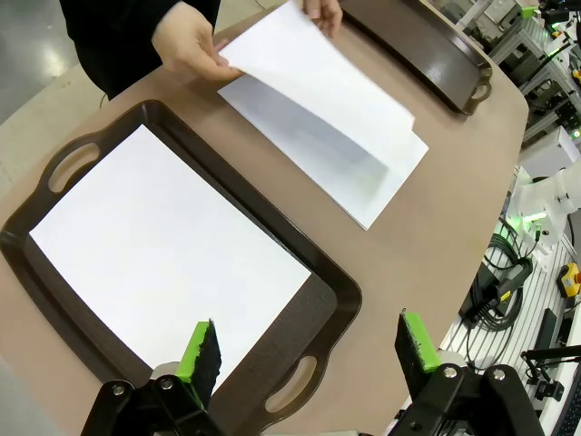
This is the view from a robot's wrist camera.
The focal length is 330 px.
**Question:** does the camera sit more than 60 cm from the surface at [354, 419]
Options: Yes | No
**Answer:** No

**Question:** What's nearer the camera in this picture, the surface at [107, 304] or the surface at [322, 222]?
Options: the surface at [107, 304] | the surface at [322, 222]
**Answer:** the surface at [107, 304]

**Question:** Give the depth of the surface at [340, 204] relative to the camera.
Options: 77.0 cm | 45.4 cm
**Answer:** 45.4 cm

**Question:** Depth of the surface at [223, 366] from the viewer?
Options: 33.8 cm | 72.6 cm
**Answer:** 33.8 cm

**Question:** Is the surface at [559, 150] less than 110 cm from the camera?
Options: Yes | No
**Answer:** No

